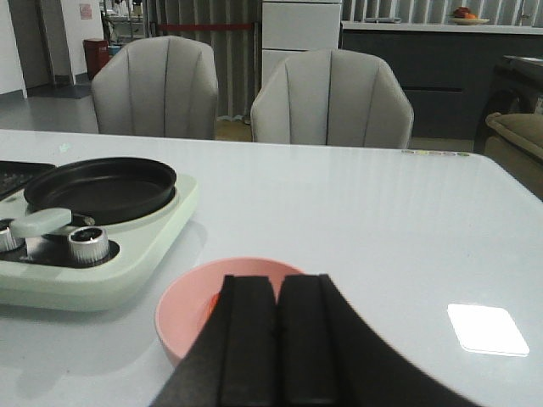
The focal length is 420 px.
How far are the surface at <406, 145> and the surface at <332, 60> from each other? Reply in plain English.
Roughly 36.4cm in a straight line.

closest to cam between the surface at <395, 376> and the surface at <336, 203>? Reply in plain English.
The surface at <395, 376> is closer.

The surface at <275, 181> to the surface at <395, 376>, how far? Reply in plain English.
Best guess: 66.1cm.

